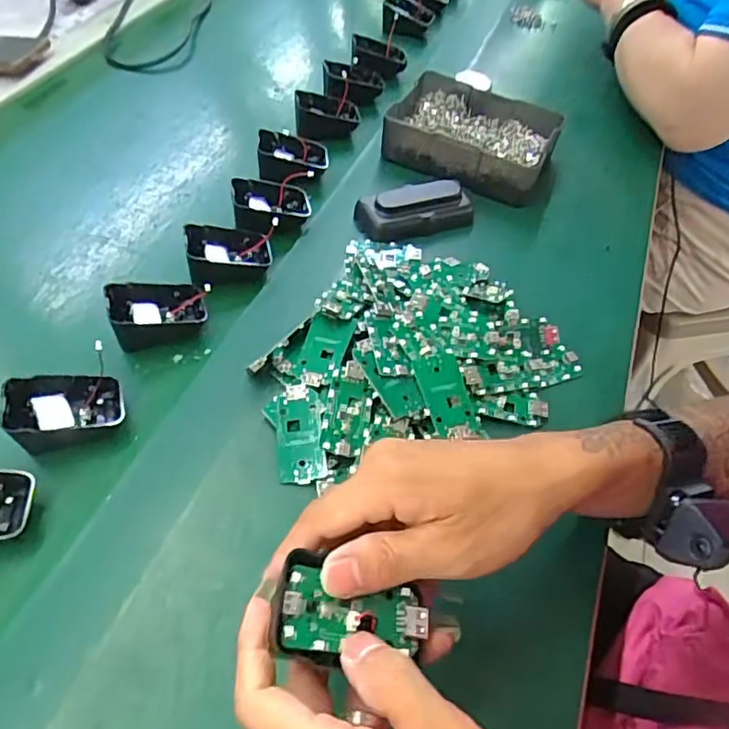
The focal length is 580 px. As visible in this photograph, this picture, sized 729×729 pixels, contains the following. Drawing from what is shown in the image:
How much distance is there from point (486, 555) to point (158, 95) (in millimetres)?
652

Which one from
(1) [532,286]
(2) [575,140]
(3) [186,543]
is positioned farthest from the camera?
(2) [575,140]

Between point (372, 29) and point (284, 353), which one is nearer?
point (284, 353)

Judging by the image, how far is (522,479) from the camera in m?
0.27

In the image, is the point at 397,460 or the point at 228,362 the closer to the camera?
the point at 397,460

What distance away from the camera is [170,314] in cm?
44.2

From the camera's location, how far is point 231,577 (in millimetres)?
334

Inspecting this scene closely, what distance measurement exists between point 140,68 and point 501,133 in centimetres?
45.9

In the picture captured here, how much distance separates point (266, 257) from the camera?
48.7 centimetres

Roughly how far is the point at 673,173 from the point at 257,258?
0.57m

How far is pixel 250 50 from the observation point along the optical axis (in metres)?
0.74

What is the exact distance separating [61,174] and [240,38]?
310 millimetres

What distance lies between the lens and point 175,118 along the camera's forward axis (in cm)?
64.5

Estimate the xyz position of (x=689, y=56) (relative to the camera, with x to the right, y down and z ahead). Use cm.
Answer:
(33.8, -32.1, 60.0)

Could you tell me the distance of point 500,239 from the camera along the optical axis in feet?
1.75

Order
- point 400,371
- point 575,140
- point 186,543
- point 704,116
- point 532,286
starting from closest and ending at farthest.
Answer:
point 186,543, point 400,371, point 532,286, point 704,116, point 575,140

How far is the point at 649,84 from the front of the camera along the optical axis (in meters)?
0.61

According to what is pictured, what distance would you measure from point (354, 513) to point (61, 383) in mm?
245

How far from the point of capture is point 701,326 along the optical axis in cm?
85.2

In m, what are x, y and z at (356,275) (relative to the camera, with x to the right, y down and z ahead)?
(-0.006, -0.071, 0.465)

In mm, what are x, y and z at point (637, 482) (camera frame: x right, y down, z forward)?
(146, 63, 308)

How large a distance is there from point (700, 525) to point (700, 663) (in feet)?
0.66

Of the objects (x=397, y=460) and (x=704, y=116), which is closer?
(x=397, y=460)
